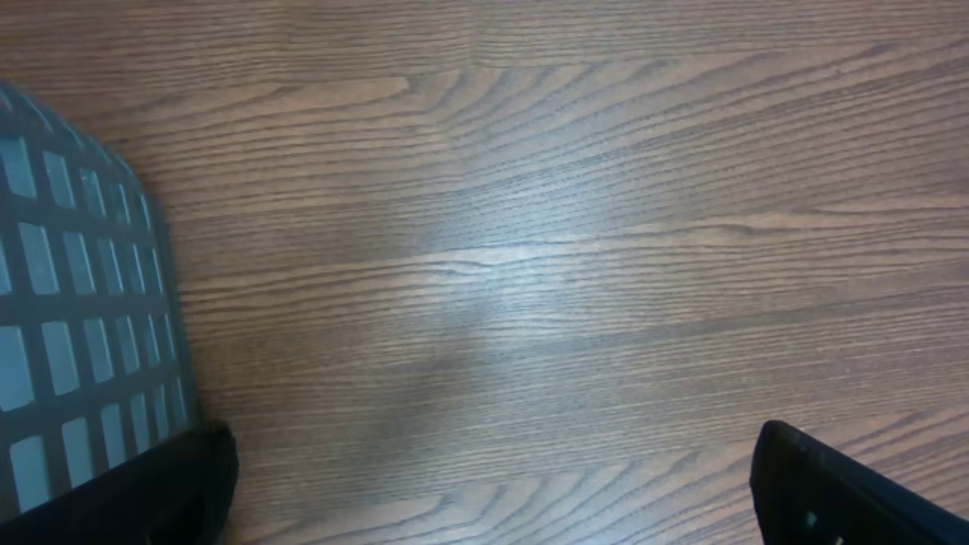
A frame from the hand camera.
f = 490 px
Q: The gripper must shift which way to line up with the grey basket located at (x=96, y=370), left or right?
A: Left
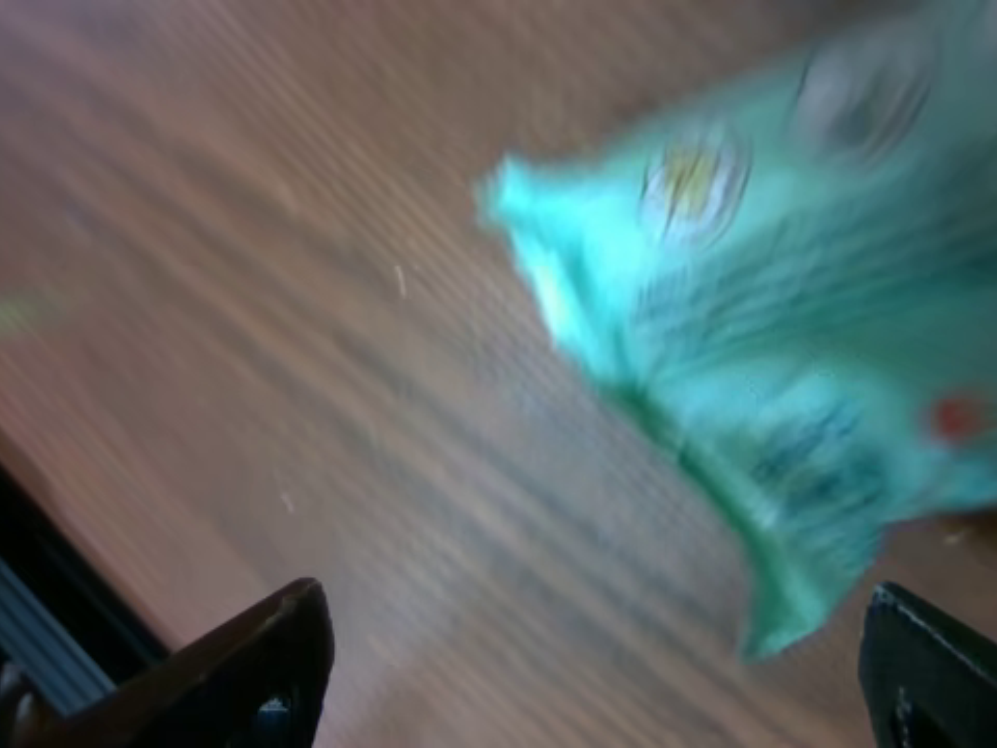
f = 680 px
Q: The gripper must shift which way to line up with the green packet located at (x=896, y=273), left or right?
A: Right
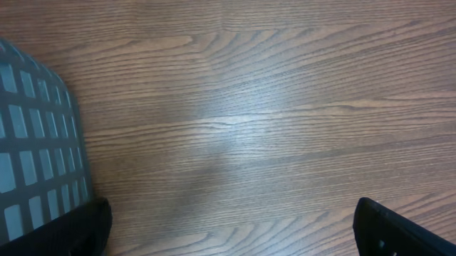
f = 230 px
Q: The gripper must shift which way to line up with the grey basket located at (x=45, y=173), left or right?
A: Left
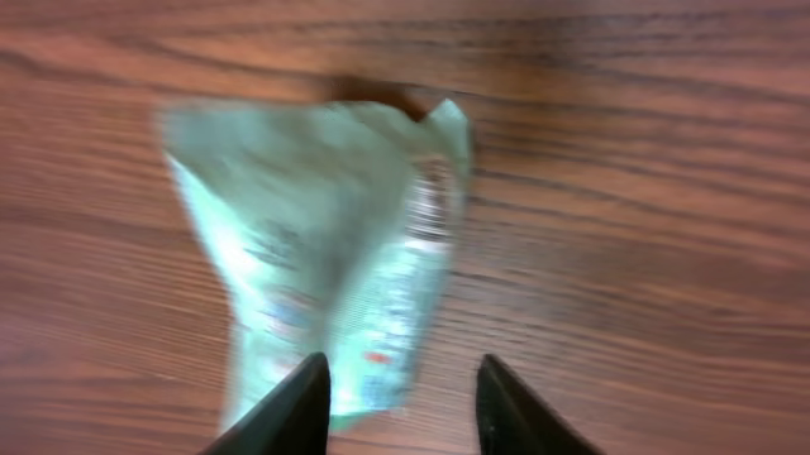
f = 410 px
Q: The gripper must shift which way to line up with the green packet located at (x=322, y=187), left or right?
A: Left
